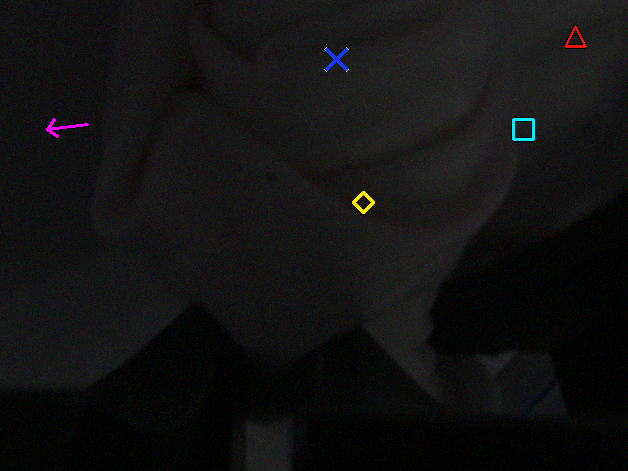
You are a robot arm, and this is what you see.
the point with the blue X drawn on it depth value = 10.0 cm
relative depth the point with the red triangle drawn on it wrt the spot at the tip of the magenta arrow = 7.7 cm
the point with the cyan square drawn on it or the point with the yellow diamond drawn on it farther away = the point with the cyan square drawn on it
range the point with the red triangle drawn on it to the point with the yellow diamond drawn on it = 12.6 cm
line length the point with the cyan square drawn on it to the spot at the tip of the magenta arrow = 14.5 cm
